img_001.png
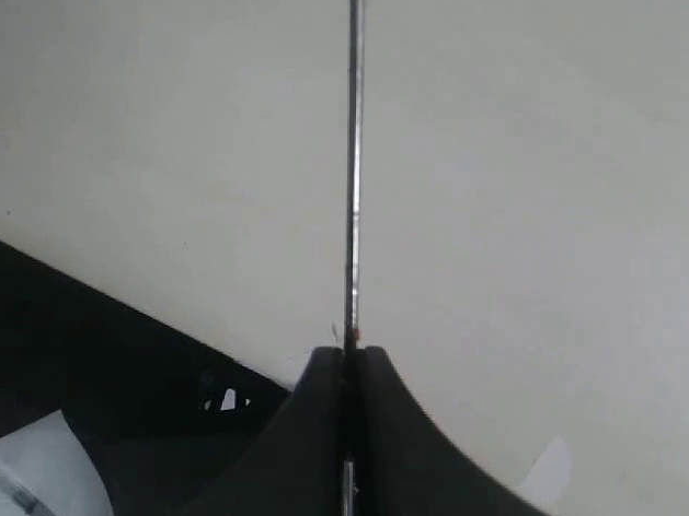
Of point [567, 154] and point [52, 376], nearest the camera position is point [567, 154].
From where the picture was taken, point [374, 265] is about 250 millimeters away.
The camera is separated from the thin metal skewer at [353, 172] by 235 millimeters.
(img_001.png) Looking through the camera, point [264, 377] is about 278 millimeters away.
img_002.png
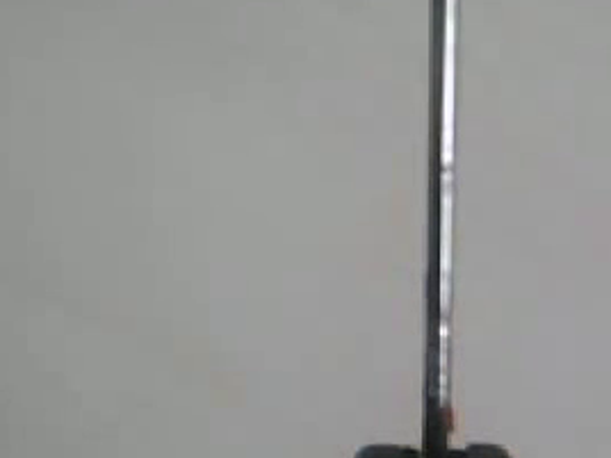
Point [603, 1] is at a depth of 281 millimeters.
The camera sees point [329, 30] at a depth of 295 millimeters.
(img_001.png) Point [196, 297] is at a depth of 267 millimeters.
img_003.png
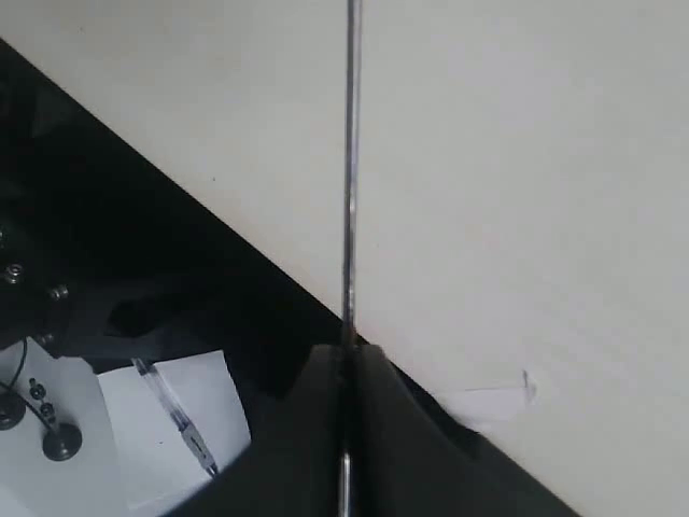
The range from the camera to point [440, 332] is 236 millimeters.
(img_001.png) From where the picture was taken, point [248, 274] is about 259 millimeters away.
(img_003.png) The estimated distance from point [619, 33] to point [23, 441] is 531 millimeters.
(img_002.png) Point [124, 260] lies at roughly 312 millimeters from the camera.
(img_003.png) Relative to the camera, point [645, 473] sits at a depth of 219 millimeters.
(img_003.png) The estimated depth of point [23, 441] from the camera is 467 millimeters.
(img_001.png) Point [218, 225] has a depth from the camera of 253 millimeters.
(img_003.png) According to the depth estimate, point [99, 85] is 268 millimeters from the camera.
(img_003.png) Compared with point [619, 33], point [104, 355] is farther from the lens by 186 millimeters.
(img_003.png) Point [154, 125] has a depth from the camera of 262 millimeters.
